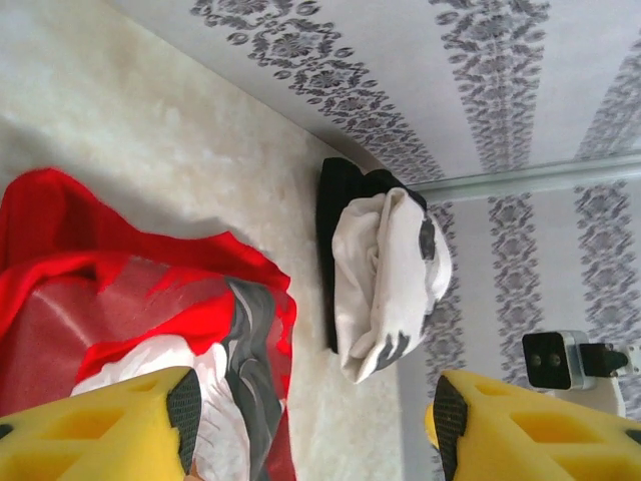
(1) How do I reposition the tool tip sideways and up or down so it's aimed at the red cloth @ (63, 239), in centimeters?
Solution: 10.7 cm left, then 0.1 cm up
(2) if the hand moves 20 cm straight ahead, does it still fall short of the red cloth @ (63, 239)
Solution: no
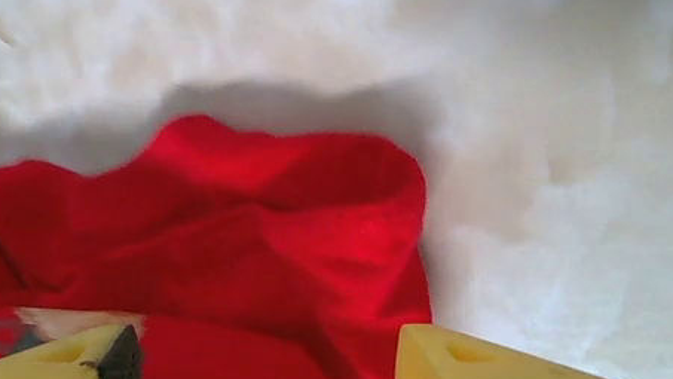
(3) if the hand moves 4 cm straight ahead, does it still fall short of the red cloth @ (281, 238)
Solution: yes
